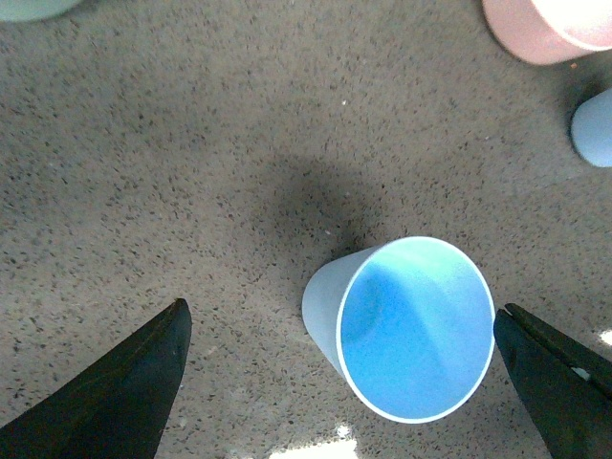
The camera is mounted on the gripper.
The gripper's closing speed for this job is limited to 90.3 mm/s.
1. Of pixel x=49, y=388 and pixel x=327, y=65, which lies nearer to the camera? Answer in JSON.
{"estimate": "pixel x=49, y=388"}
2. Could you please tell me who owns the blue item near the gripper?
I'm sorry, but the photo doesn't show who owns it, so I can't tell.
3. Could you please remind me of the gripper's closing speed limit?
90.3 mm/s
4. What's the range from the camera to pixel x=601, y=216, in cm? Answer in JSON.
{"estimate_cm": 30.5}
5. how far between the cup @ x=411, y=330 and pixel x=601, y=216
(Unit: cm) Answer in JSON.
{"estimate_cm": 21.8}
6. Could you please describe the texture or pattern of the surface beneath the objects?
It is a grey-brown surface covered with small dark and light speckles.
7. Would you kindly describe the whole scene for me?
A light blue cup lies on a speckled grey-brown surface, with its open end facing the camera, between two dark gripper fingers. Parts of a pink object and another blue object show at the upper right, and a pale green object is partly visible at the upper left. Some bright white patches appear near the bottom and right edges.
